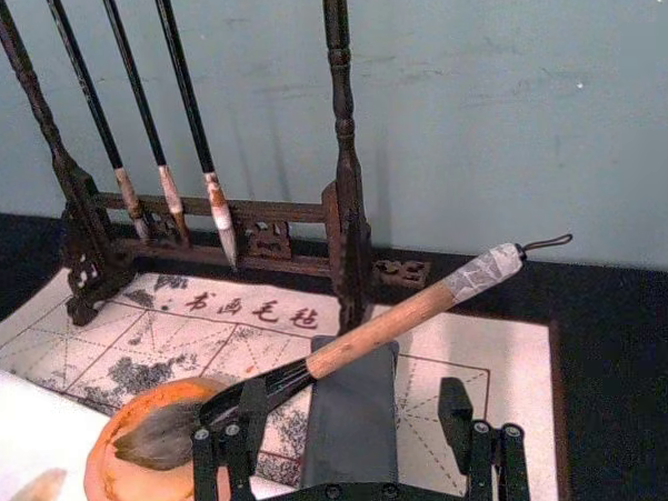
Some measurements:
For this image, determine the depth of point x=13, y=106. In cm, please.
Answer: 53.5 cm
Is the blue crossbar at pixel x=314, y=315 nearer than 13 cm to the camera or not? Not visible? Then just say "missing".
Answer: missing
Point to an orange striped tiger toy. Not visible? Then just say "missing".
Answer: missing
Estimate the camera's range to the brush at pixel x=369, y=333. In cm, please. Not visible? Then just say "missing".
Answer: 21.2 cm
